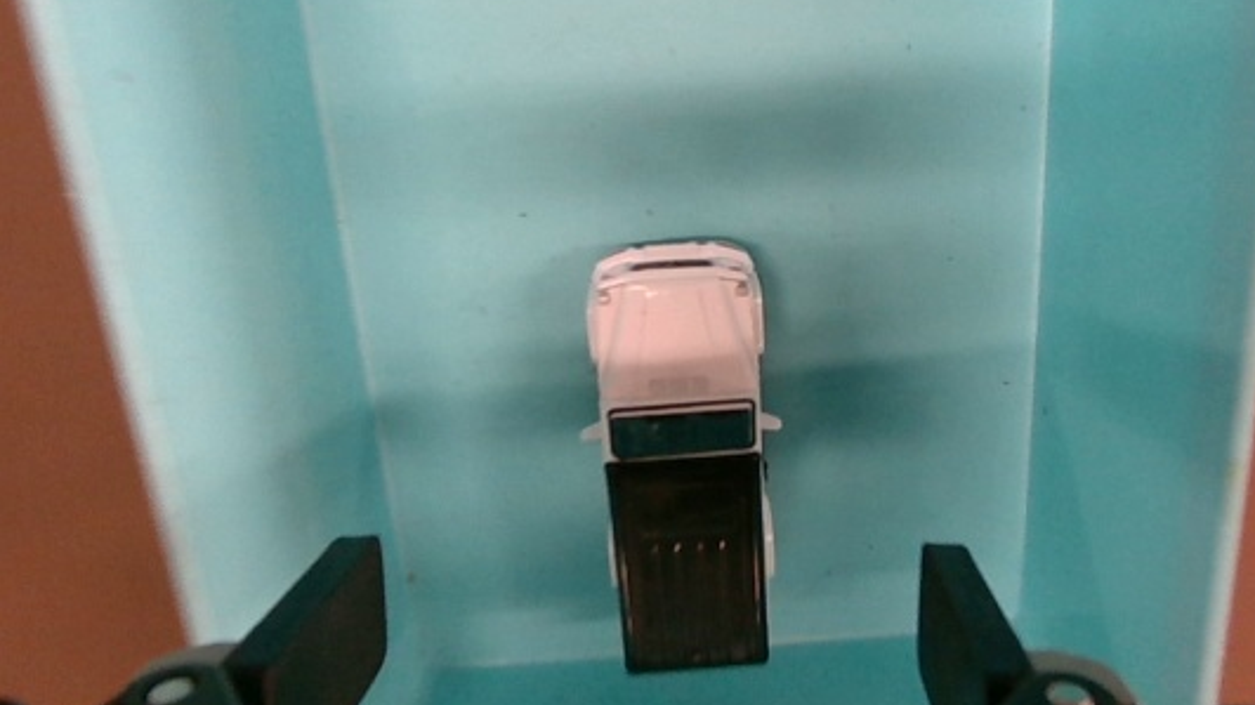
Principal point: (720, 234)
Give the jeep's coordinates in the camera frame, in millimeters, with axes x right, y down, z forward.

[-13, 32, 256]

